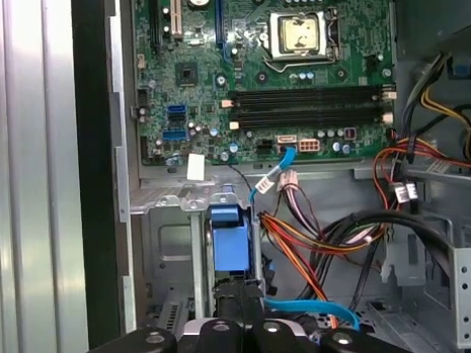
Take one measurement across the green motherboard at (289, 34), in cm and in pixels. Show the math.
True size ~ 24.5 cm
Endpoints: (135, 39), (389, 31)
Size in pixels = sqrt((389 - 135)**2 + (39 - 31)**2) = 254 px
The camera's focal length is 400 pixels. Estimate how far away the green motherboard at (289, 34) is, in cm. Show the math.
Distance from the camera = focal length * true size / size in pixels = 400 * 24.5 / 254 = 38.6 cm
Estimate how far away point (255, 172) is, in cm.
39.0
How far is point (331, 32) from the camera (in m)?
0.38
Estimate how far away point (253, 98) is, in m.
0.38
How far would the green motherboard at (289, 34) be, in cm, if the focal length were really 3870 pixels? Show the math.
Distance from the camera = focal length * true size / size in pixels = 3870 * 24.5 / 254 = 373.3 cm
